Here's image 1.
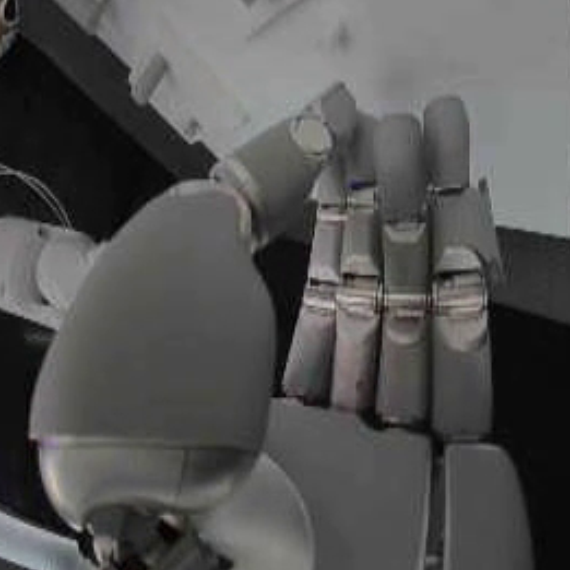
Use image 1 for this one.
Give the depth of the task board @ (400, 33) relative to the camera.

0.111 meters

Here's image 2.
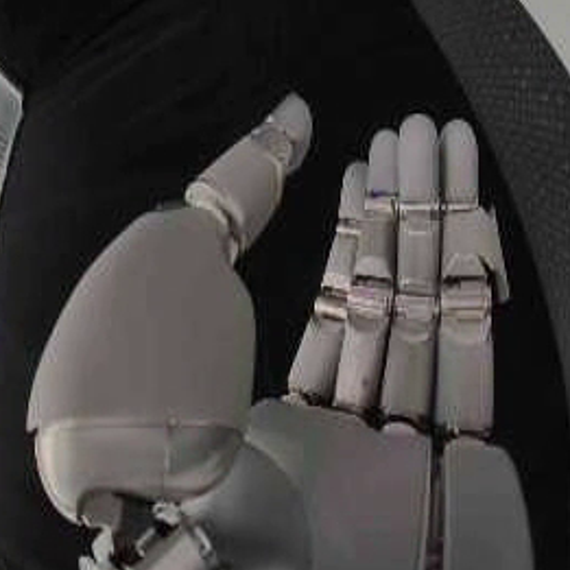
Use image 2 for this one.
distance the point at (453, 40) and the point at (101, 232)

0.958 meters

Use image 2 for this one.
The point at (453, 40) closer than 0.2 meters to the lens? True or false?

false

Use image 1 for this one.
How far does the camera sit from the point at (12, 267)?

0.282 meters

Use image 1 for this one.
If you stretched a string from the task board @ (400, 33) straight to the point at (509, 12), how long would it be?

0.051 meters

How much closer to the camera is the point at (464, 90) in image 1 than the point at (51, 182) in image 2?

0.864 meters

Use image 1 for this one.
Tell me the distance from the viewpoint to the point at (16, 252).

0.286 meters

